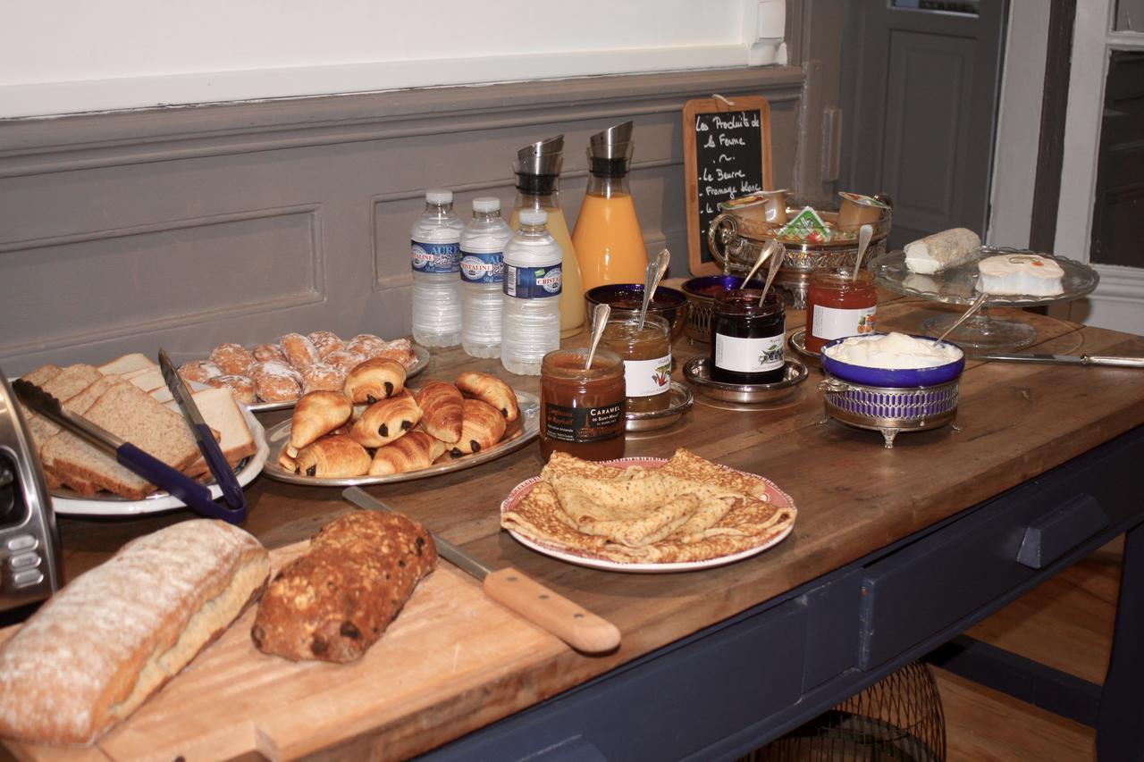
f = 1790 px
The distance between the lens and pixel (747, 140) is 105.4 inches.
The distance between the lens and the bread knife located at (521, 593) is 59.5 inches.
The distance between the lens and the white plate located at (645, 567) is 62.7 inches.
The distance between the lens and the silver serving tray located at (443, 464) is 71.3 inches.
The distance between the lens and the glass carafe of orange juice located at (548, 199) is 88.5 inches.
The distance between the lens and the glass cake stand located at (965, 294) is 87.9 inches.
